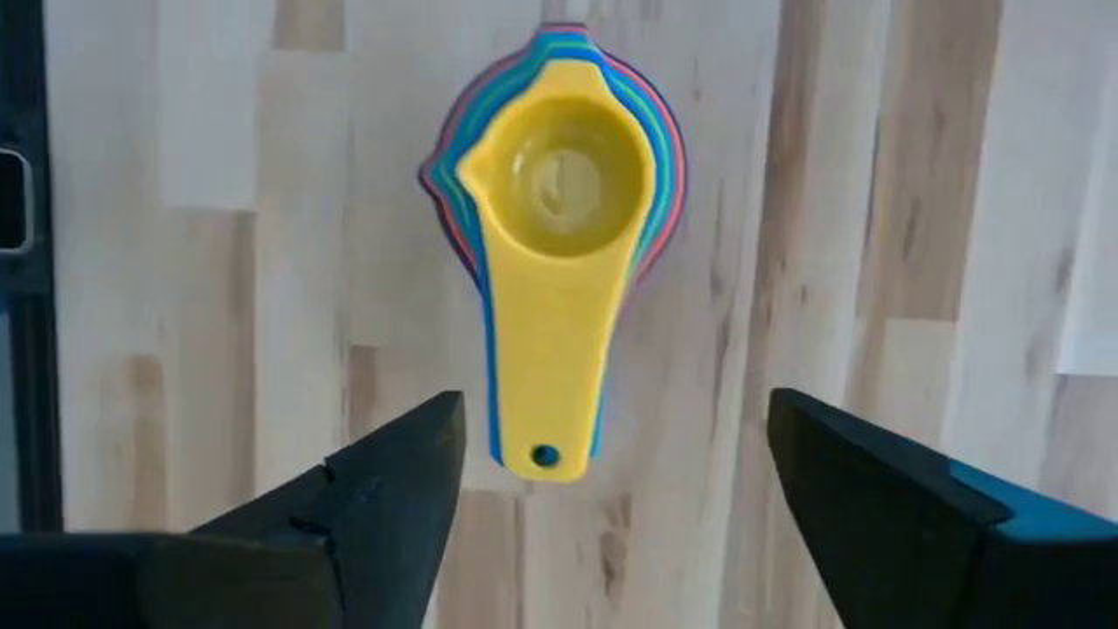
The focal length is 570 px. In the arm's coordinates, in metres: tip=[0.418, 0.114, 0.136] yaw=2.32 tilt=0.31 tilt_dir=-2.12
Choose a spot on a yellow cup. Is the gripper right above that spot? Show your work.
Yellow cup: at (558, 175)
Where the gripper would land: (619, 338)
Offset right in the picture ≈ -0.021 m
Offset up in the picture ≈ 0.059 m
Picture right, in the arm's axes = (cos(yaw), sin(yaw)) = (cos(2.32), sin(2.32)) = (-0.681, 0.732)
Picture up, in the arm's axes = (-sin(yaw), cos(yaw)) = (-0.732, -0.681)
Move = offset right * picture right + offset up * picture up = -0.021 * (-0.681, 0.732) + 0.059 * (-0.732, -0.681) = (-0.029, -0.056) m
Goal = tip + move = (0.418, 0.114) + (-0.029, -0.056) = (0.389, 0.058) m
Distance to move = sqrt((-0.029)^2 + (-0.056)^2) = 0.063 m
Lined up (within 0.02 m)? 0.063 >= 0.02, so no
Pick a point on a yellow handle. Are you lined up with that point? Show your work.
Yellow handle: at (545, 393)
Where the gripper would land: (619, 338)
Offset right in the picture ≈ -0.024 m
Offset up in the picture ≈ -0.011 m
Picture right, in the arm's axes = (cos(yaw), sin(yaw)) = (cos(2.32), sin(2.32)) = (-0.681, 0.732)
Picture up, in the arm's axes = (-sin(yaw), cos(yaw)) = (-0.732, -0.681)
Move = offset right * picture right + offset up * picture up = -0.024 * (-0.681, 0.732) + (-0.011) * (-0.732, -0.681) = (0.024, -0.010) m
Goal = tip + move = (0.418, 0.114) + (0.024, -0.010) = (0.442, 0.104) m
Distance to move = sqrt(0.024^2 + (-0.010)^2) = 0.026 m
Lined up (within 0.02 m)? 0.026 >= 0.02, so no
